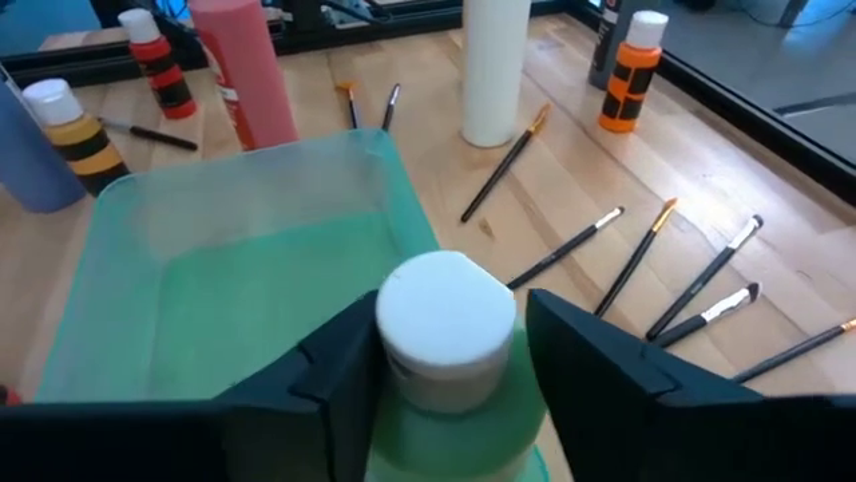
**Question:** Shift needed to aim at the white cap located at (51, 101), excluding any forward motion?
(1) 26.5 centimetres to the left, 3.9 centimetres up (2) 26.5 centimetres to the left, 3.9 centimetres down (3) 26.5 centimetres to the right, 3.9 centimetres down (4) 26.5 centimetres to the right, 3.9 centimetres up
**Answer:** 1

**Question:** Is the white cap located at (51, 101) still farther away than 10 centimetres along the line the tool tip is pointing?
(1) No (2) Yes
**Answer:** 2

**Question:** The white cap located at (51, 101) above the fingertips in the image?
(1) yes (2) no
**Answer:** 1

